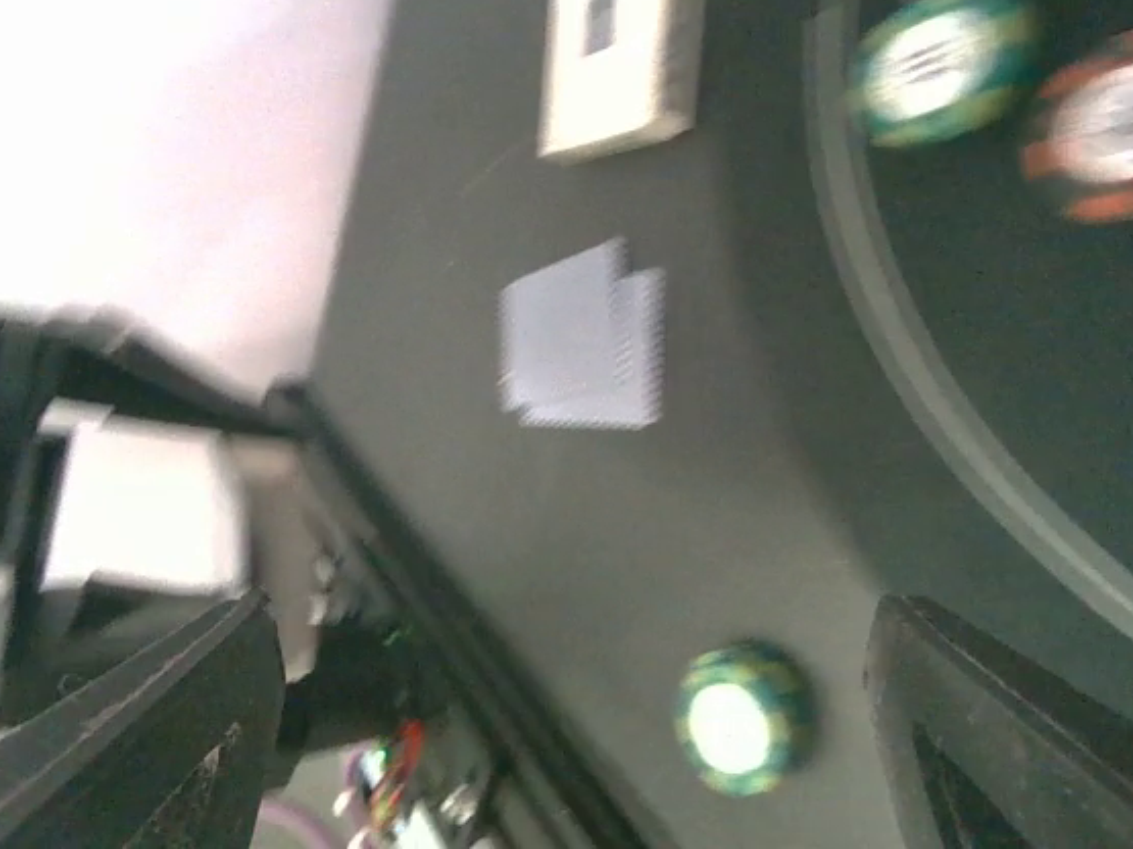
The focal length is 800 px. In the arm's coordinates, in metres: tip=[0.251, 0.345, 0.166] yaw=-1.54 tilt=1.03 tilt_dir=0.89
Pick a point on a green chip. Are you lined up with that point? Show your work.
Green chip: pixel (744, 701)
Where the gripper would land if lowered straight down: (1082, 555)
Offset right in the image ≈ -0.094 m
Offset up in the image ≈ -0.051 m
Image right, in the arm's axes = (cos(yaw), sin(yaw)) = (cos(-1.54), sin(-1.54)) = (0.031, -1.000)
Image up, in the arm's axes = (-sin(yaw), cos(yaw)) = (1.000, 0.031)
Move = offset right × image right + offset up × image up = -0.094 × (0.031, -1.000) + (-0.051) × (1.000, 0.031) = (-0.054, 0.092) m
Target = tip + move = (0.251, 0.345) + (-0.054, 0.092) = (0.197, 0.437) m
Distance to move = √((-0.054)² + 0.092²) = 0.107 m
Lined up (within 0.02 m)? 0.107 ≥ 0.02, so no
